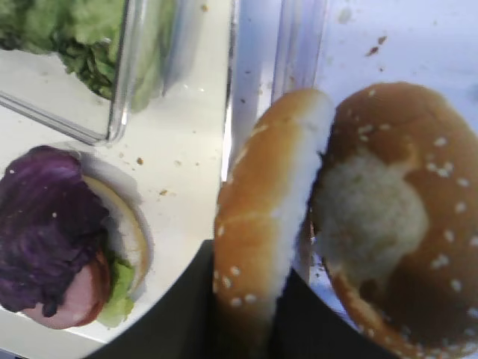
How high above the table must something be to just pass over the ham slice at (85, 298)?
4.2 cm
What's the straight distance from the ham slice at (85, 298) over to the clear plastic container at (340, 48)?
18.0 cm
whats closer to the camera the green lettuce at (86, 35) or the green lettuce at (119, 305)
the green lettuce at (86, 35)
